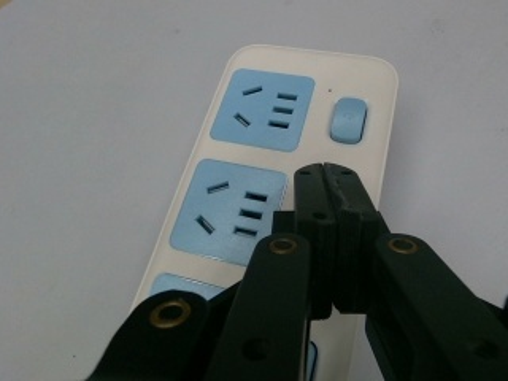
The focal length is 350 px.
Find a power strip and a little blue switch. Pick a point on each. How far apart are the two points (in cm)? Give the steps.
Power strip: at (302, 110), depth ≈ 13.1 cm
Little blue switch: at (348, 121), depth ≈ 12.6 cm
Gap across the image ≈ 1.8 cm
Depth gap = 13.1 − 12.6 = 0.5 cm
Straight-line distance = √(gap across the image² + depth gap²) = √(1.8² + 0.5²) = 1.9 cm
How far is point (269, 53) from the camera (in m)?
0.15
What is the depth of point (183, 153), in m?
0.16
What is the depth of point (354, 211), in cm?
7.9
